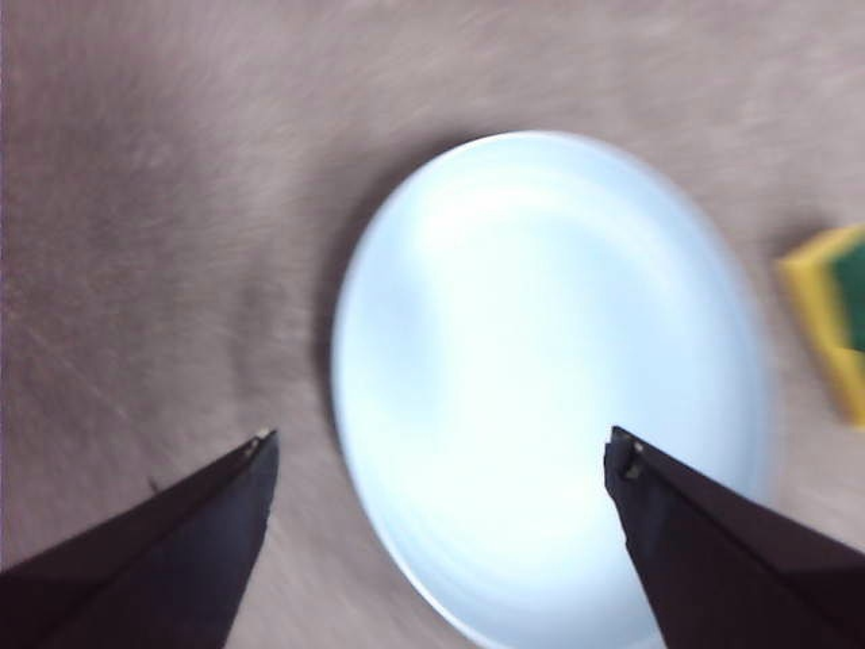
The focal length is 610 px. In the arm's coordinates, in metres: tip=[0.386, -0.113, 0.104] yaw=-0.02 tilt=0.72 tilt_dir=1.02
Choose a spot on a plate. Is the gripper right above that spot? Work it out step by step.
Plate: at (538, 296)
Going straight down, the gripper lands at: (335, 462)
Offset right in the picture: about 0.084 m
Offset up in the picture: about 0.070 m
Picture right, in the arm's axes = (cos(yaw), sin(yaw)) = (cos(-0.02), sin(-0.02)) = (1.000, -0.020)
Picture up, in the arm's axes = (-sin(yaw), cos(yaw)) = (0.020, 1.000)
Move = offset right * picture right + offset up * picture up = 0.084 * (1.000, -0.020) + 0.070 * (0.020, 1.000) = (0.085, 0.068) m
New position = tip + move = (0.386, -0.113) + (0.085, 0.068) = (0.471, -0.045) m
Length of the move = sqrt(0.085^2 + 0.068^2) = 0.109 m
Lined up (within 0.02 m)? 0.109 >= 0.02, so no
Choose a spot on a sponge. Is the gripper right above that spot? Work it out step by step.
Sponge: at (825, 271)
Going straight down, the gripper lands at: (335, 462)
Offset right in the picture: about 0.258 m
Offset up in the picture: about 0.101 m
Picture right, in the arm's axes = (cos(yaw), sin(yaw)) = (cos(-0.02), sin(-0.02)) = (1.000, -0.020)
Picture up, in the arm's axes = (-sin(yaw), cos(yaw)) = (0.020, 1.000)
Move = offset right * picture right + offset up * picture up = 0.258 * (1.000, -0.020) + 0.101 * (0.020, 1.000) = (0.260, 0.096) m
New position = tip + move = (0.386, -0.113) + (0.260, 0.096) = (0.646, -0.017) m
Length of the move = sqrt(0.260^2 + 0.096^2) = 0.277 m
Lined up (within 0.02 m)? 0.277 >= 0.02, so no
